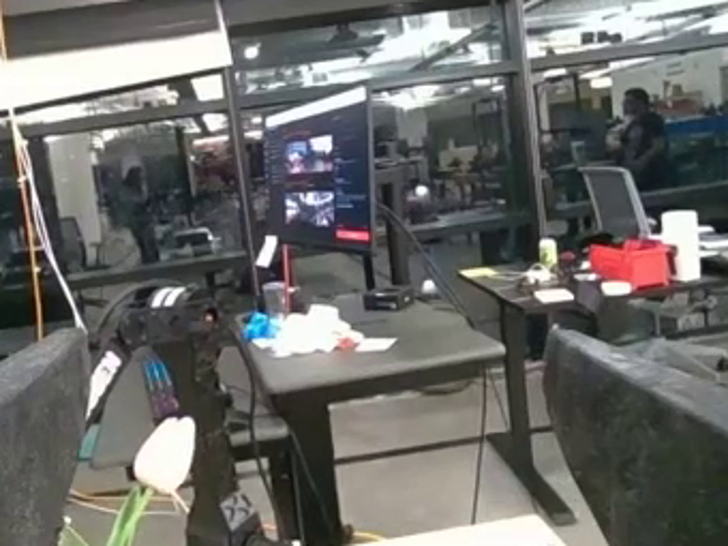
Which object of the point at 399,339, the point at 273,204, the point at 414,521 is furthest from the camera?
the point at 414,521

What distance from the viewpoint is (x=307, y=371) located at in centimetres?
133.7

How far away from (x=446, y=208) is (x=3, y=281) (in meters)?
2.344

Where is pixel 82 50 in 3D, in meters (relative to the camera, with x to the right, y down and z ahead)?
(-1.430, -1.134, 3.307)

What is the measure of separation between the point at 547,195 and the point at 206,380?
135.02 inches

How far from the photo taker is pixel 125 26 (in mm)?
3332

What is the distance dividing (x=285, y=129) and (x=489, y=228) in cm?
233.1

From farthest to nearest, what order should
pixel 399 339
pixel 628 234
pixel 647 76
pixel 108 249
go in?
pixel 647 76
pixel 108 249
pixel 628 234
pixel 399 339

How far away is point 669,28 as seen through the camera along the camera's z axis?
3.897m

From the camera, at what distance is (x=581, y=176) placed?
3.725 meters

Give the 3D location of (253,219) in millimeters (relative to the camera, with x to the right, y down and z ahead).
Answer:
(-567, -274, 3480)

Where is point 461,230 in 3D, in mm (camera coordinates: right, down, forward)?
(497, -232, 3769)

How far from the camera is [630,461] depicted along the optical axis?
0.303 ft

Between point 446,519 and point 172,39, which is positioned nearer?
point 446,519

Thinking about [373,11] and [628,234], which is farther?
[373,11]

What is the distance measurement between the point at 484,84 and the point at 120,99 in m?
1.904

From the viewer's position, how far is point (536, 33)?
12.336 feet

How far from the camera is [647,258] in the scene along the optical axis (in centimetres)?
261.7

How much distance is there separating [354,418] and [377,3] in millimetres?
2141

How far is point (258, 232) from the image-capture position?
11.440 feet

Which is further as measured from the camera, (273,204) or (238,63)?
(238,63)

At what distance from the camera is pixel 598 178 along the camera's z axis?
345.0 cm

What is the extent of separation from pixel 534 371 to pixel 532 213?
37.51 inches
